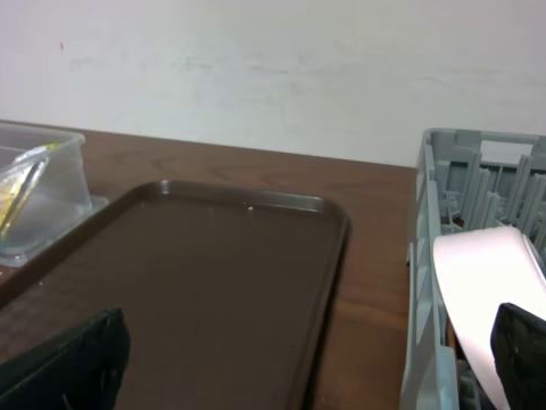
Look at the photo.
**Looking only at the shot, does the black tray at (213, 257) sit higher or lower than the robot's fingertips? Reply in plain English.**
In the shot, the black tray at (213, 257) appears higher than the robot's fingertips.

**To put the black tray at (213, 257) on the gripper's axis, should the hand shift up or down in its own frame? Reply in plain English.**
In the tool frame, pointing straight at the black tray at (213, 257) requires the gripper to move down.

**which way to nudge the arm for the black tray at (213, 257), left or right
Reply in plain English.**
With the gripper as reference, the black tray at (213, 257) sits to the left.

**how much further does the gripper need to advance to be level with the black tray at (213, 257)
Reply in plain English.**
The gripper's remaining advance to be level with the black tray at (213, 257) is 0.26 m.

